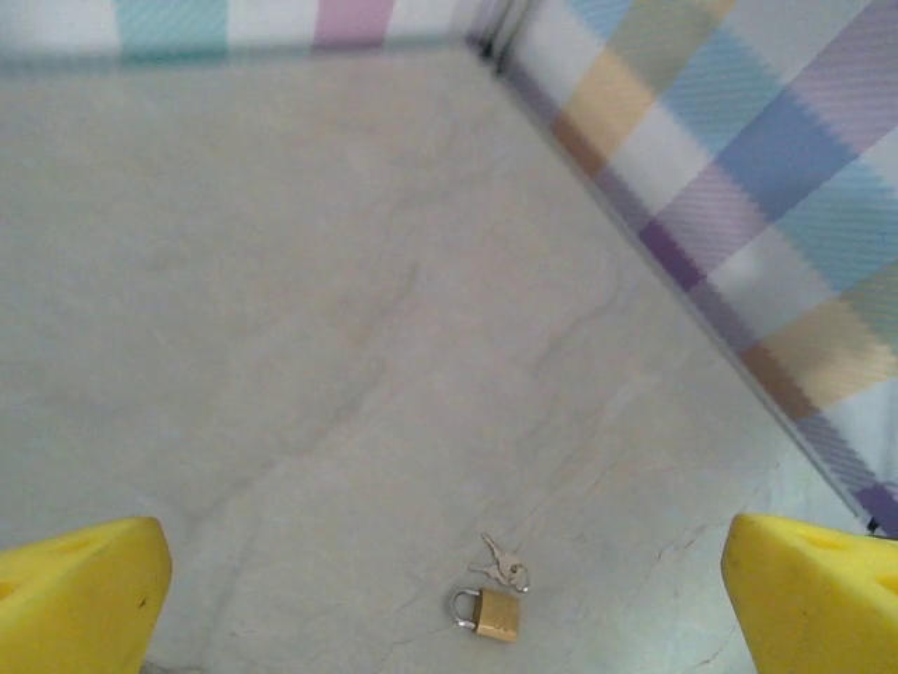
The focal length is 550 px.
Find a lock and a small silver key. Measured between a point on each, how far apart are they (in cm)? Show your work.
Lock: at (494, 618), depth ≈ 31.1 cm
Small silver key: at (507, 569), depth ≈ 33.9 cm
Offset across the image ≈ 1.9 cm
Depth offset = 33.9 - 31.1 = 2.8 cm
Total distance = √(offset across the image² + depth offset²) = √(1.9² + 2.8²) = 3.4 cm
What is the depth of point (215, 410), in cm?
32.3
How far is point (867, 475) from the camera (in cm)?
54.3
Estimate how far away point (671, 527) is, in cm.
40.1
